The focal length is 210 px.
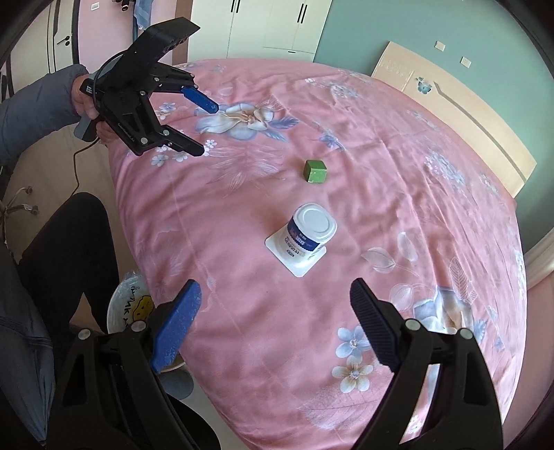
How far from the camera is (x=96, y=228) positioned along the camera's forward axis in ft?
1.305

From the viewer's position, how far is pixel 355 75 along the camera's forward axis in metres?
1.254

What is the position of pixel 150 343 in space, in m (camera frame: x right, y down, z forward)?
(-0.048, 0.045, 0.063)

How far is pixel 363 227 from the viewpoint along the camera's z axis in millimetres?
313

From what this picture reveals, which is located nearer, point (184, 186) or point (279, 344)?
point (279, 344)

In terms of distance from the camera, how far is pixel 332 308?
0.222 meters

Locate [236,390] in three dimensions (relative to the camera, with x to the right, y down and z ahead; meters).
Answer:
(-0.039, 0.168, 0.168)

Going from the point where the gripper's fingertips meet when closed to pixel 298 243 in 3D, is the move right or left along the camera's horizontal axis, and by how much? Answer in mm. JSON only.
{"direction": "right", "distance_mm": 23}

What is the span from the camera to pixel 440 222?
36.8 cm

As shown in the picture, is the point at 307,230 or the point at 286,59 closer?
the point at 307,230

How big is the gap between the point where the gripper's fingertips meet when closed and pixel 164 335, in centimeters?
7.6

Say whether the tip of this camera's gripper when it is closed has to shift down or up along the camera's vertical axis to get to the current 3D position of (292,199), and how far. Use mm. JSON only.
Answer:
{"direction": "up", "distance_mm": 77}

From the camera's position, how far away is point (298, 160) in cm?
38.1

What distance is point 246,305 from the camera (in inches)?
8.23

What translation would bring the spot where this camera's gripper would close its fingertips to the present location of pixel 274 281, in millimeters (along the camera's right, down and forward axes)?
(-1, 24, 100)

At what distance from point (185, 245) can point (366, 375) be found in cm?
25.9

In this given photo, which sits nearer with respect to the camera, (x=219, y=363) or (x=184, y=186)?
(x=219, y=363)

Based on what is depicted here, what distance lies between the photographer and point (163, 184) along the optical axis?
28.3 cm

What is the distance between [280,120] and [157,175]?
30.5 centimetres

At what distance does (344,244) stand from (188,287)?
23.3 centimetres

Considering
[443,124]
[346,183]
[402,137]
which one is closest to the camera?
[346,183]

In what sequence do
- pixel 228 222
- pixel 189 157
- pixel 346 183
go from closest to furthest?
pixel 228 222
pixel 189 157
pixel 346 183

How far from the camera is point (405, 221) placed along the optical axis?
1.129 ft

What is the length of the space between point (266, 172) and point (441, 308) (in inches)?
14.52

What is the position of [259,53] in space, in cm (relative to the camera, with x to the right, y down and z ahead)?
(-15.9, -177.8, 163.5)

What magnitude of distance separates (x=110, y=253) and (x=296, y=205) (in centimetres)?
53.1

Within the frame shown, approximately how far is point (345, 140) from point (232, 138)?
271 millimetres
